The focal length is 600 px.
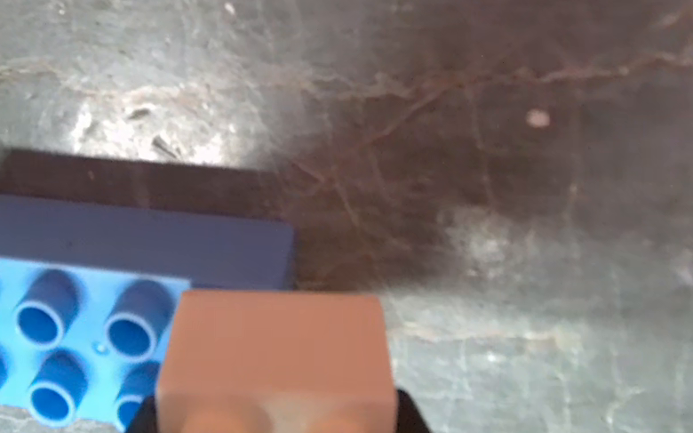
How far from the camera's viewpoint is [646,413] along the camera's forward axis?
0.432 ft

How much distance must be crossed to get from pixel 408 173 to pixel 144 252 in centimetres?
4.8

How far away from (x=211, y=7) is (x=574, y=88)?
60 mm

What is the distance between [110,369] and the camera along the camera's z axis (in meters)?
0.107

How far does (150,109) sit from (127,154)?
0.034ft

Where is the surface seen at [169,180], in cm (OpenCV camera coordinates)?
(-3.4, -0.6, 11.2)

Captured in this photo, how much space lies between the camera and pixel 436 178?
0.109 m

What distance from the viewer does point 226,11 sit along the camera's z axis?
0.095 metres

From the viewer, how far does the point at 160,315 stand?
0.327 ft

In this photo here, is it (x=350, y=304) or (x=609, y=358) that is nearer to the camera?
(x=350, y=304)

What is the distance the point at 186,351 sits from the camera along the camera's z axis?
0.087 m

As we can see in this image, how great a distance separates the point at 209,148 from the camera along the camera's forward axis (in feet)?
0.355

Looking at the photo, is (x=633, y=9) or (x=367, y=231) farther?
(x=367, y=231)

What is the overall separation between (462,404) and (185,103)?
79 mm

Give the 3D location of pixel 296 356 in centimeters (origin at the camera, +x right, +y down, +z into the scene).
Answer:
(-0.8, 1.8, 8.8)

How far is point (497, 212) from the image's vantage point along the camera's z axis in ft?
0.367

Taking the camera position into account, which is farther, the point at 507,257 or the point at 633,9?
the point at 507,257
